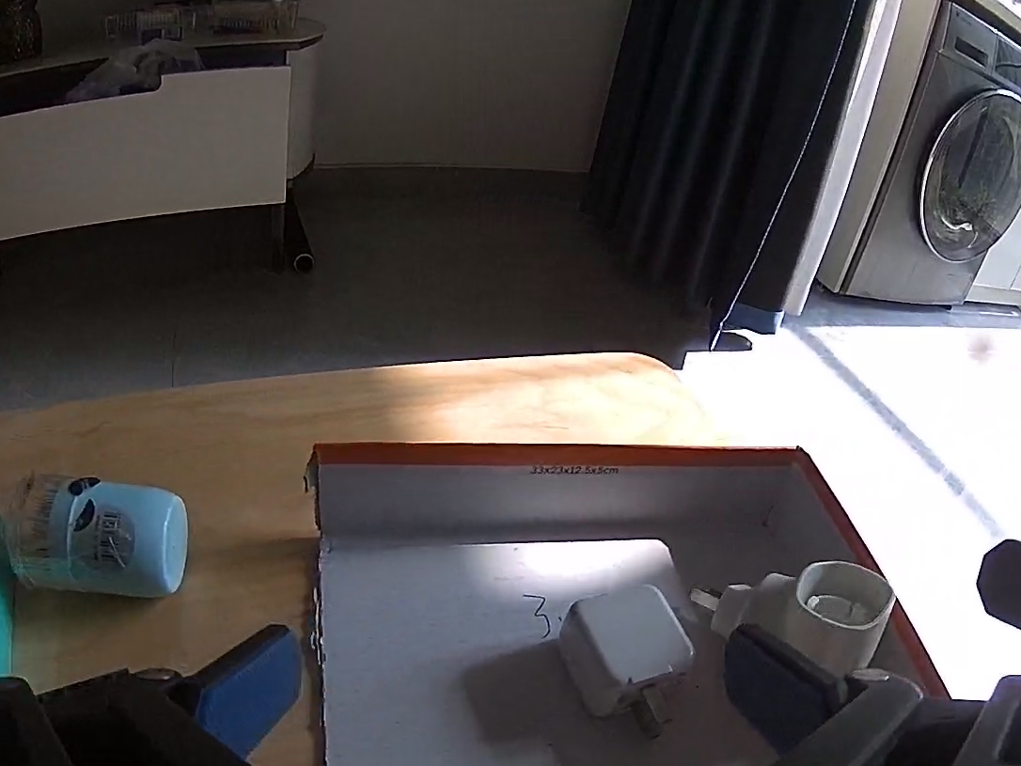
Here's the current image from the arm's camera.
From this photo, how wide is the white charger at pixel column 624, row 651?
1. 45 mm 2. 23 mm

1.

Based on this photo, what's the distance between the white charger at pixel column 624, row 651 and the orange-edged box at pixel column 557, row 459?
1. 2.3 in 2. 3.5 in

2.

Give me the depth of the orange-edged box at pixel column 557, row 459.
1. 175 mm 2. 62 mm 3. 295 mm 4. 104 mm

3.

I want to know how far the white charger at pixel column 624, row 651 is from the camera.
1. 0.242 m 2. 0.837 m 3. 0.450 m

1.

